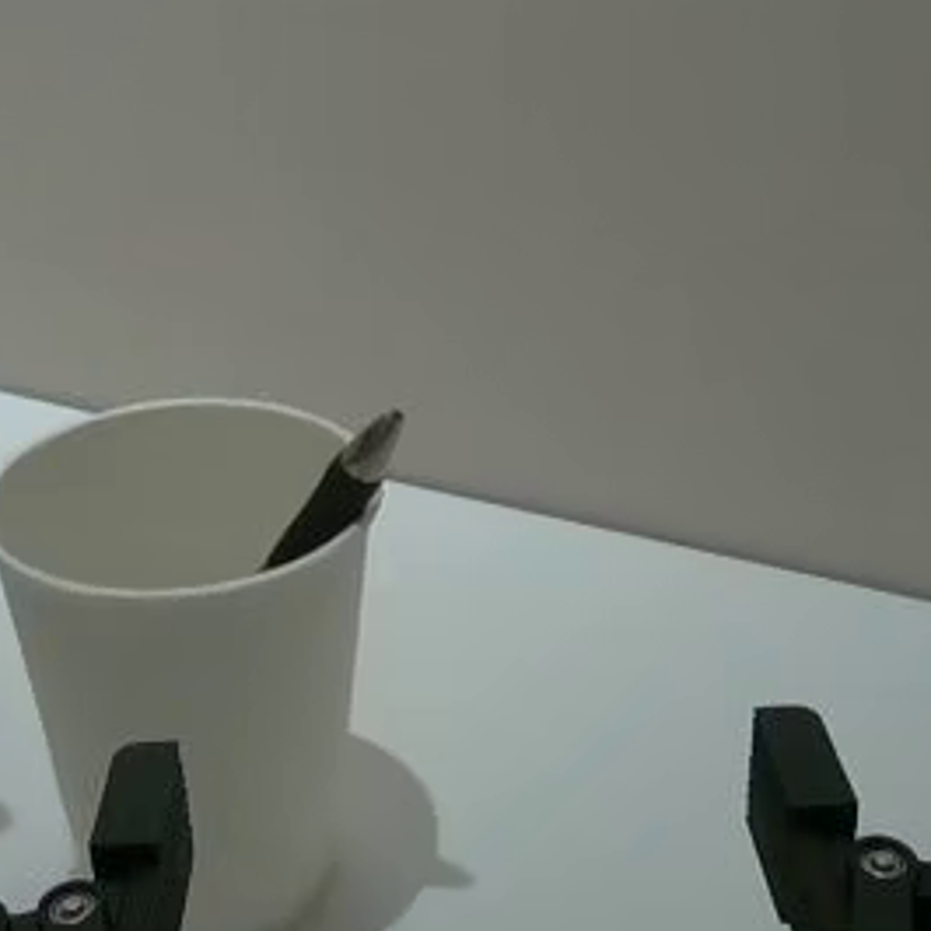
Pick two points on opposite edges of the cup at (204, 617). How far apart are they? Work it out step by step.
Real size: about 12.8 cm
Opposite edges: (137, 407), (298, 910)
Size in pixels = sqrt((298 - 137)^2 + (910 - 407)^2) = 528 px
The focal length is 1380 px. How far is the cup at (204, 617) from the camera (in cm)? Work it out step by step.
Depth = focal length * real size / size in pixels = 1380 * 12.8 / 528 = 33.5 cm
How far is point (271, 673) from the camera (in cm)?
28.8
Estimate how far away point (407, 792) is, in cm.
38.4
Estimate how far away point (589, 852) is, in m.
0.365
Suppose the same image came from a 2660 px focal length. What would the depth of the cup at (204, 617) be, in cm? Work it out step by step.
Depth = focal length * real size / size in pixels = 2660 * 12.8 / 528 = 64.5 cm
